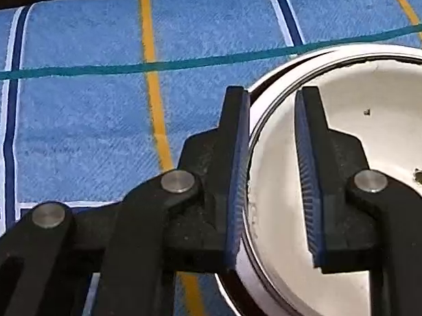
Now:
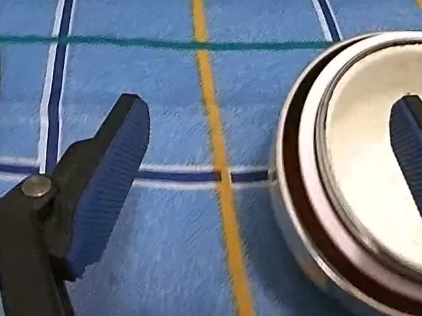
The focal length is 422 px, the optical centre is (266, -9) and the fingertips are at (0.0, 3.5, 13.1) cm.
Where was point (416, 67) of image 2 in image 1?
[371, 84]
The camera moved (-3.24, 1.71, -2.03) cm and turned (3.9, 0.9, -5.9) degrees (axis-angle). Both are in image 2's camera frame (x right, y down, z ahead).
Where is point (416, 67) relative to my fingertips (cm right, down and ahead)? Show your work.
Same point in image 1: (371, 84)
Lens distortion: too large to triangulate
Depth ≈ 17.3 cm
Right of the camera ≈ 6.5 cm
Down from the camera ≈ 3.3 cm
From the fingertips = (right, down, depth) - fingertips = (6.5, 3.3, 17.3) - (0.0, 3.5, 13.1) = (6.5, -0.2, 4.2) cm
Between the fingers? no
